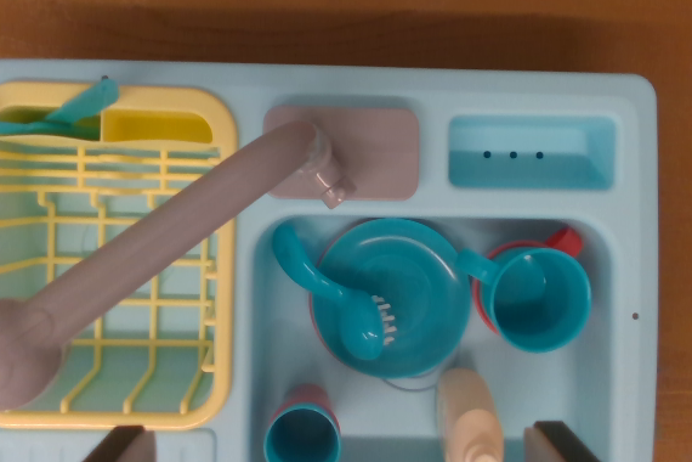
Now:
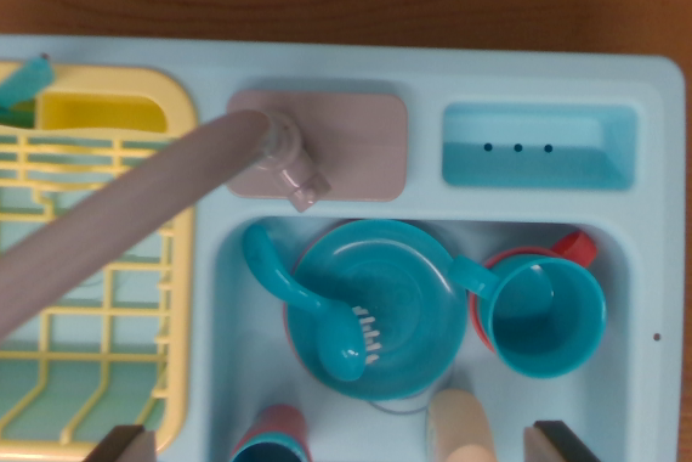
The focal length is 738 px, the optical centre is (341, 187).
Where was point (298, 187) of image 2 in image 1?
[329, 188]
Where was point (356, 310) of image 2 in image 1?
[374, 298]
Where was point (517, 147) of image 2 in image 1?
[512, 154]
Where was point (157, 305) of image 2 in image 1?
[198, 297]
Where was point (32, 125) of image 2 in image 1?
[97, 138]
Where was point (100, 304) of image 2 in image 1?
[147, 296]
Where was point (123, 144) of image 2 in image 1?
[168, 154]
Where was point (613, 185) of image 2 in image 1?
[596, 186]
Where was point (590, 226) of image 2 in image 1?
[577, 222]
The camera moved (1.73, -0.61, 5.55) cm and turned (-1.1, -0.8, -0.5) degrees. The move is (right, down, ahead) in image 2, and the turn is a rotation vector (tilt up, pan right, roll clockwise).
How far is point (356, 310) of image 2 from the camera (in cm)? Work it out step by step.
In image 1: (374, 298)
Lens distortion: small
With the camera's turn undone = (374, 298) rotated by (1.1, 0.8, 0.5) degrees = (383, 284)
Parallax in x = 383 - 356 = 27 px
Pixels from centre = 383 - 341 = 42 px
Depth = (focal length · move right - pixels from centre · move ahead) / parallax = (738 · 1.73 - 42 · 5.55) / 27 = (1276.74 - 233.1) / 27 = 1043.64 / 27 = 38.7 cm
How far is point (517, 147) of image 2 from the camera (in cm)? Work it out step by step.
In image 1: (512, 154)
Lens distortion: small
With the camera's turn undone = (512, 154) rotated by (1.1, 0.8, 0.5) degrees = (523, 141)
Parallax in x = 523 - 517 = 6 px, too small to triangulate
Estimated depth ≈ 39.6 cm
